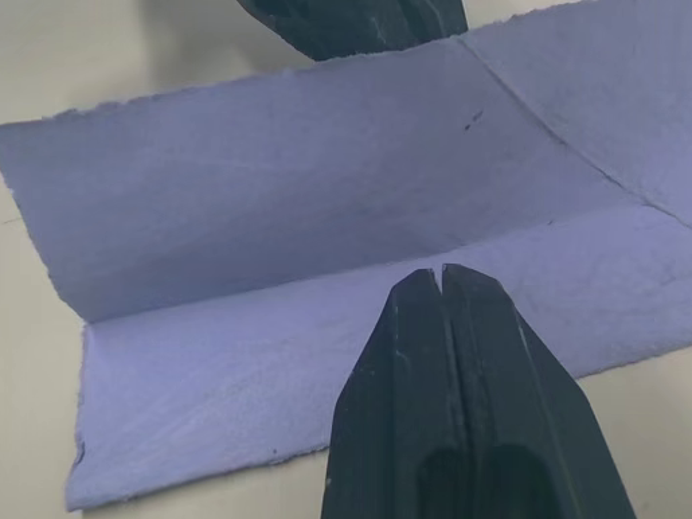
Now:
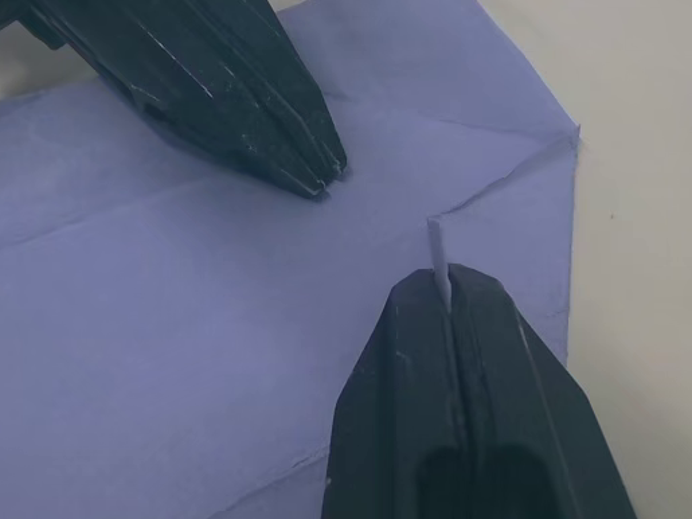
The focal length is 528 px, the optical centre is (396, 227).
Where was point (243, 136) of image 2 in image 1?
moved
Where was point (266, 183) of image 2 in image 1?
moved
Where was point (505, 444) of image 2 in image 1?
on the gripper
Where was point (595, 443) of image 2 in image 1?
on the gripper
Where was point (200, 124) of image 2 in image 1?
moved
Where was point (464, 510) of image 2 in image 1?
on the gripper
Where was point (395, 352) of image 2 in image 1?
on the gripper
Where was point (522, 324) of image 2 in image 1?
on the gripper
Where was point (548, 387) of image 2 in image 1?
on the gripper
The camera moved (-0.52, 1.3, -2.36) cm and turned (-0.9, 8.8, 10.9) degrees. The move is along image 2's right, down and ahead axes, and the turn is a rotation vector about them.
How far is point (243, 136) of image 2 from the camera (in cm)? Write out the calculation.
Match in image 1: it moved, so can't triangulate
Estimated depth ≈ 9.7 cm
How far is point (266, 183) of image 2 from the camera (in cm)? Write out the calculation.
Match in image 1: it moved, so can't triangulate
Estimated depth ≈ 10.6 cm
